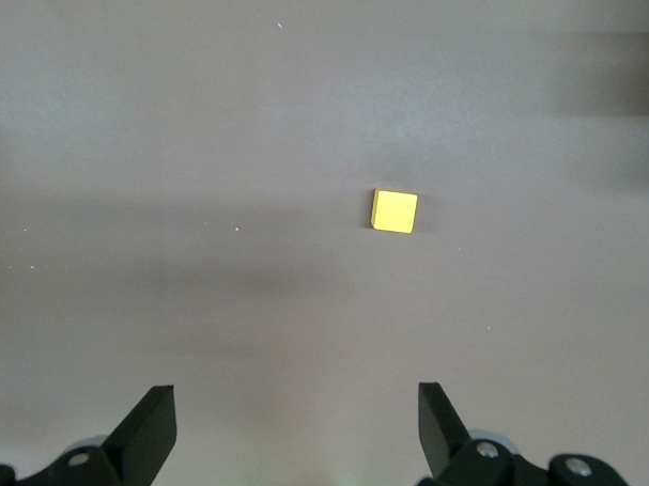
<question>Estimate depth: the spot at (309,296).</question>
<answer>0.603 metres</answer>
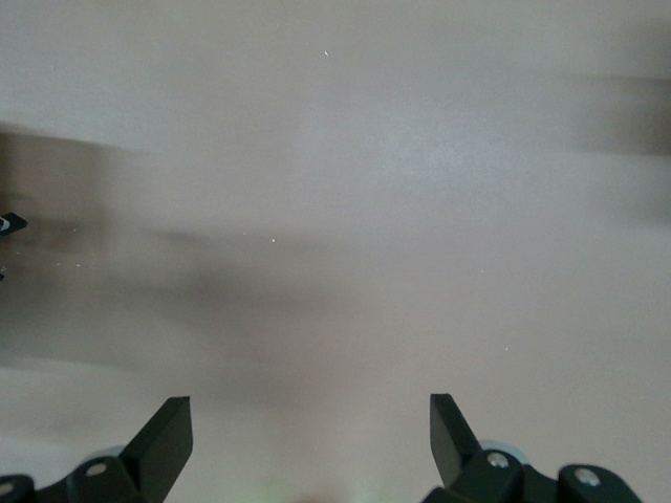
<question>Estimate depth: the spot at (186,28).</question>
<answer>0.562 metres</answer>
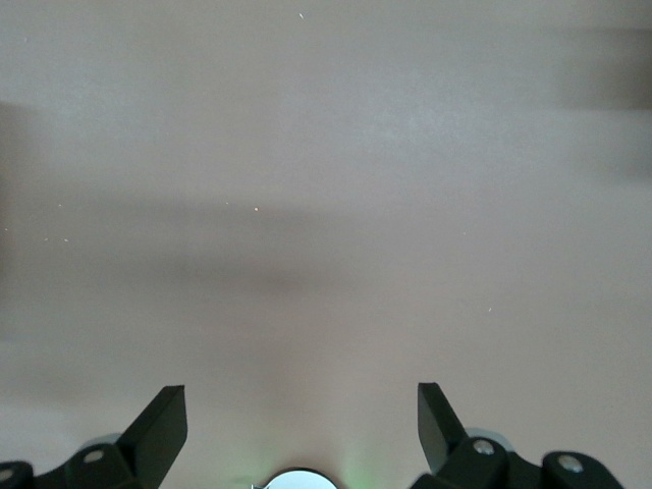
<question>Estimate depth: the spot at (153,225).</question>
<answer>0.610 metres</answer>
